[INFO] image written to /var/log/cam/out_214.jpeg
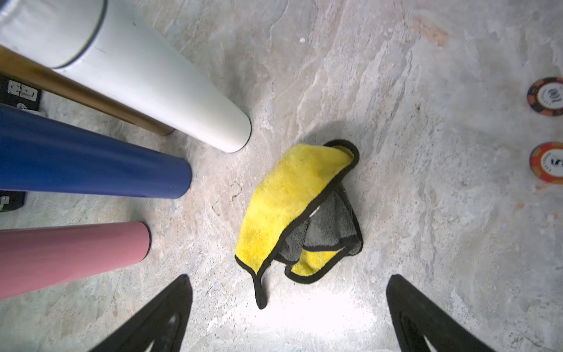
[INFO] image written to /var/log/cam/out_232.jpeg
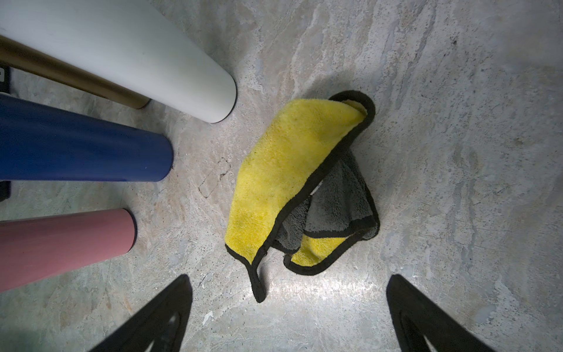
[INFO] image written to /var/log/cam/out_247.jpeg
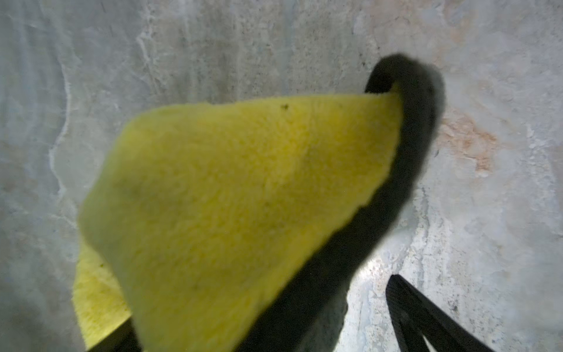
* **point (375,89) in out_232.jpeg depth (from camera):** 0.199 metres
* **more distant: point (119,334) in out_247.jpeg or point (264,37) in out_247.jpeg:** point (264,37) in out_247.jpeg
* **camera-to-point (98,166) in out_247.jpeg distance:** 0.112 metres
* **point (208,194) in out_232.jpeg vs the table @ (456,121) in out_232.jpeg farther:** point (208,194) in out_232.jpeg
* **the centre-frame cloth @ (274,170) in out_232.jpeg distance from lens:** 0.169 metres
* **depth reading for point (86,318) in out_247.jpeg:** 0.104 metres
